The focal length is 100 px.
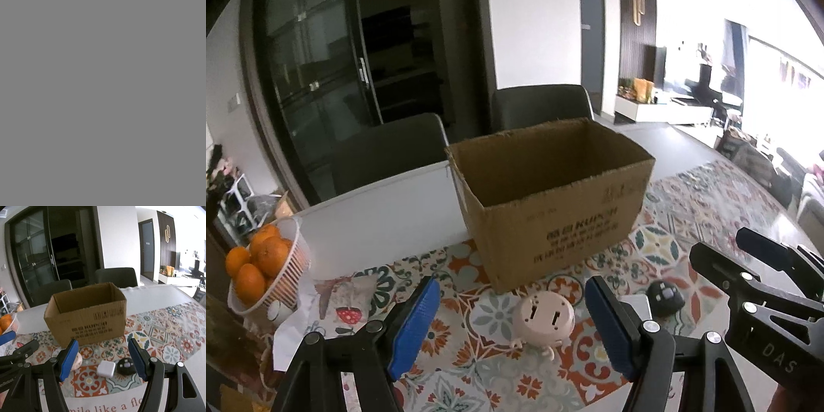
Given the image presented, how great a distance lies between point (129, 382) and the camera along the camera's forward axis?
19.8cm

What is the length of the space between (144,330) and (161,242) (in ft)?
8.95

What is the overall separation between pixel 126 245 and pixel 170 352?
145.1cm

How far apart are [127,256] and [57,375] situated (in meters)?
1.56

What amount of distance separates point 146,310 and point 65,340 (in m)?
0.39

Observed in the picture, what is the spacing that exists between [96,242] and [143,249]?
2.71m

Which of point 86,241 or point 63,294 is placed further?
point 86,241

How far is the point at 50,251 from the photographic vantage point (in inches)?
44.14

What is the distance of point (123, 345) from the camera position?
1.000 ft

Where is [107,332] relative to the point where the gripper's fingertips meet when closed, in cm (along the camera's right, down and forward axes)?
(1.2, 2.8, 17.6)

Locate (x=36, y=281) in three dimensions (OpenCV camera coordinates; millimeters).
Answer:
(-1125, -491, 1339)

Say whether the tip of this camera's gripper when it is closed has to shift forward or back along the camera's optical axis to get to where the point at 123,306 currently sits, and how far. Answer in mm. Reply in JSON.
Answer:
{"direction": "forward", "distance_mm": 131}

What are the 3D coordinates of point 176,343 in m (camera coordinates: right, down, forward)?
(0.272, 0.121, 0.267)

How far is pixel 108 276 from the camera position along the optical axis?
31.68 inches

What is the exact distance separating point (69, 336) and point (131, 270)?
0.76 metres

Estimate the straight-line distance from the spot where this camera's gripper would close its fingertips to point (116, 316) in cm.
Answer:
15.2

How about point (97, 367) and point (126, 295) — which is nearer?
point (97, 367)

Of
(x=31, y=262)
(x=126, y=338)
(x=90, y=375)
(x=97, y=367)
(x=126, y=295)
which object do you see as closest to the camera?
(x=90, y=375)

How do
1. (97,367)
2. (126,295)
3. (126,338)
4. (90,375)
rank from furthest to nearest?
(126,295)
(126,338)
(97,367)
(90,375)

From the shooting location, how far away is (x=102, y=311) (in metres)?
0.25

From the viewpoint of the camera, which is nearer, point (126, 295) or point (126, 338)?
point (126, 338)

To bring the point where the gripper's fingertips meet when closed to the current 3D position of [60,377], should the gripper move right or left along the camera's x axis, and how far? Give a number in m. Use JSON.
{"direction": "left", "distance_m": 0.034}

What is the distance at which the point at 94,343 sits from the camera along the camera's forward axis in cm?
32.4

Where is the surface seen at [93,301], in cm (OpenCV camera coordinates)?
(-3.9, -3.0, 39.2)

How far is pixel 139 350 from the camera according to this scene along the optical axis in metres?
0.09

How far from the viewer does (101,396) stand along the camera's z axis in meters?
0.17

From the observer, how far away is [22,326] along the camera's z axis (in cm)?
44.0
